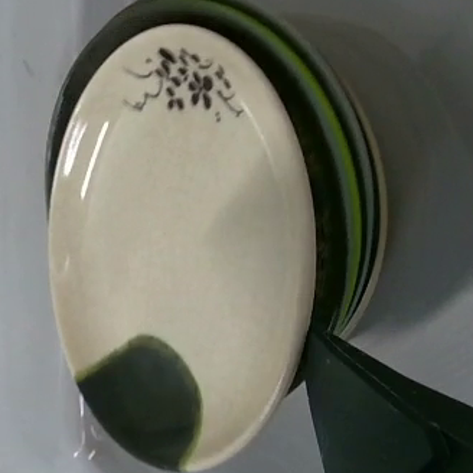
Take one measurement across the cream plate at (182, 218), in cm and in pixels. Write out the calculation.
Actual size ≈ 13.3 cm
Edge pixels: (182, 25), (182, 467)
Size in pixels = 467 − 25 = 442 px
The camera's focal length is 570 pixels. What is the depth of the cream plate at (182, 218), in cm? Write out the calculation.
Distance from the camera = focal length × actual size ÷ size in pixels = 570 × 13.3 ÷ 442 = 17.2 cm
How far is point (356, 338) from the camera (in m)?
0.225
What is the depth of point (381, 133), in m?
0.202
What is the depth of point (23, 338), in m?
0.384
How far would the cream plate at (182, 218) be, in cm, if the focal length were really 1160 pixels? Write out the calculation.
Distance from the camera = focal length × actual size ÷ size in pixels = 1160 × 13.3 ÷ 442 = 34.9 cm
